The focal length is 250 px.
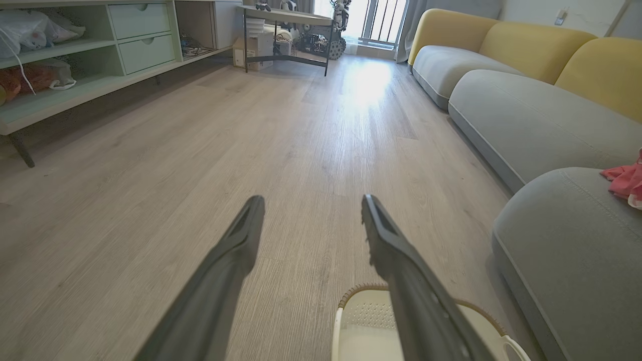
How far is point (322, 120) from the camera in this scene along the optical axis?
1460 mm

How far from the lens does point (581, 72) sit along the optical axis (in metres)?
1.318

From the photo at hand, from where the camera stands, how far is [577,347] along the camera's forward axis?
1.287 feet

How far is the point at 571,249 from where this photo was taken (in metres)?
0.444

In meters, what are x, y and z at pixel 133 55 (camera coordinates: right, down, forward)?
(-0.916, -0.581, 1.183)

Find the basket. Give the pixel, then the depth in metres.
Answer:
(361, 321), 0.470 metres

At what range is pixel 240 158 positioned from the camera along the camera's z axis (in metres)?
1.035

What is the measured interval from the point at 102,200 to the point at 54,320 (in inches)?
15.14

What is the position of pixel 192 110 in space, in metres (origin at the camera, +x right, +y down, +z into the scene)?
(-0.710, -0.353, 1.376)

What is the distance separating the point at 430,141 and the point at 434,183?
44.1 centimetres

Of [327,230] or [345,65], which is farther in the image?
[345,65]

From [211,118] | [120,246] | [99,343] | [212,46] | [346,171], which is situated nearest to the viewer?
[99,343]

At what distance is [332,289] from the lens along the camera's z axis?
0.602 m

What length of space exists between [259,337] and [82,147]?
108.3 centimetres

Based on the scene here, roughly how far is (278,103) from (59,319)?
4.547ft

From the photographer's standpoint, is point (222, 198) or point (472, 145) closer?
point (222, 198)

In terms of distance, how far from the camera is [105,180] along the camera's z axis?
836mm

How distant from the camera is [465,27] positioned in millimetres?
2441
